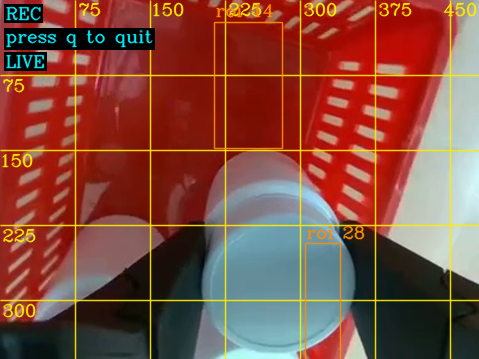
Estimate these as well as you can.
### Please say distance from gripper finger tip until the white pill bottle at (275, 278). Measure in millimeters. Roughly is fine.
22 millimeters.

